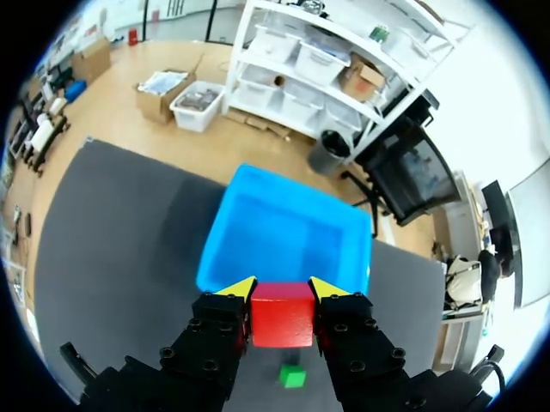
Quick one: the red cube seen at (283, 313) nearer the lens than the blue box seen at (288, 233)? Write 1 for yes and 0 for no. 1
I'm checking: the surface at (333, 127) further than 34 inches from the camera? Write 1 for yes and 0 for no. 1
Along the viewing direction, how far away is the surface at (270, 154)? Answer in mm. roughly 1316 millimeters
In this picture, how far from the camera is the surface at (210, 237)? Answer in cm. roughly 19.1 centimeters
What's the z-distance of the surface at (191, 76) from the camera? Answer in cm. roughly 98.6 centimeters
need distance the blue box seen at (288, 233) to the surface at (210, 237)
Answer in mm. roughly 142 millimeters
